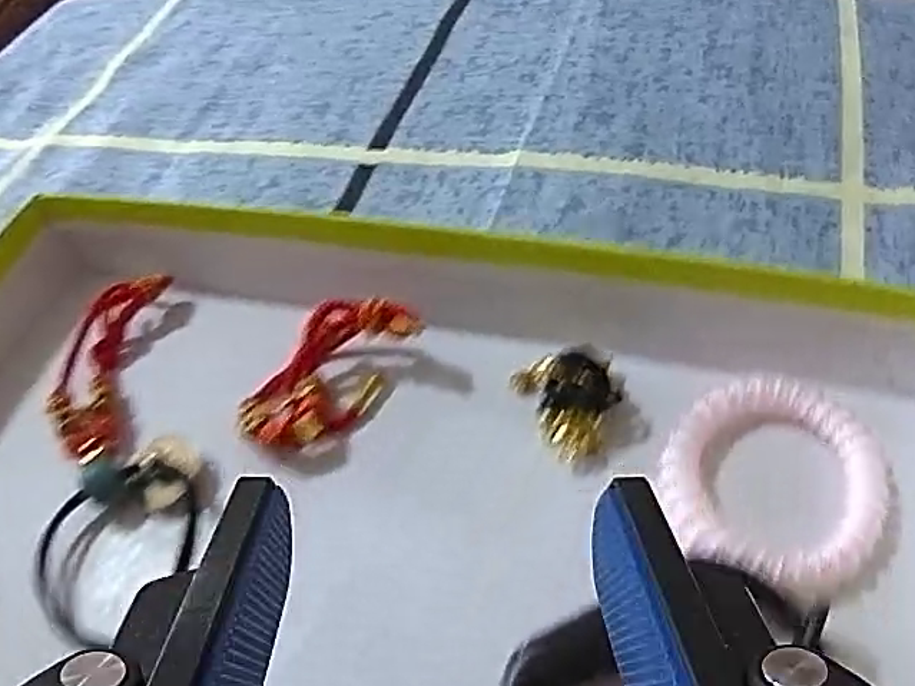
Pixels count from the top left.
Which way along the image's horizontal axis does the gold-and-black charm need to go to meet the bead? Reply with left or right.
Left.
In the image, going from the bead to the gold-and-black charm, is the direction up or down?
Up.
Fingers open to 0.0095 metres. Is the gold-and-black charm narrow enough for them?
No.
